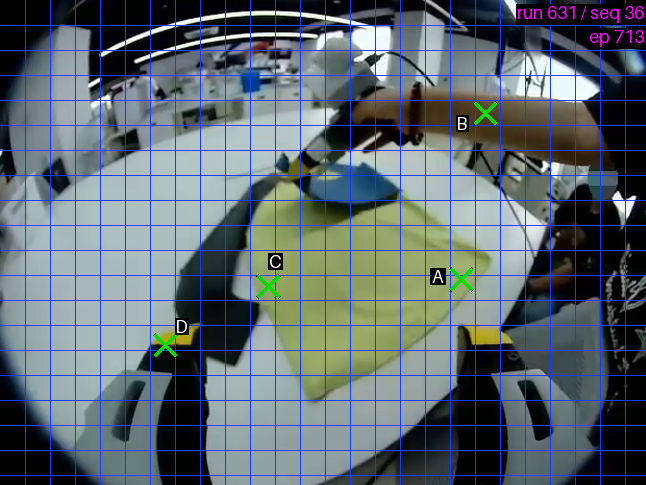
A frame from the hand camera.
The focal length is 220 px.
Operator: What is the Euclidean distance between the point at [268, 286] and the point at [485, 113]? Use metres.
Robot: Around 0.321m.
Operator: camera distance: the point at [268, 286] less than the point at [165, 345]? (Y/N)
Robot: N.
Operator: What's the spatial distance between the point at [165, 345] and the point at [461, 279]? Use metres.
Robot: Around 0.361m.
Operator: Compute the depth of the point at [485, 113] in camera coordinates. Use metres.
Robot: Around 0.143m.
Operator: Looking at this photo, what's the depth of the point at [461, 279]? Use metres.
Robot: Around 0.294m.
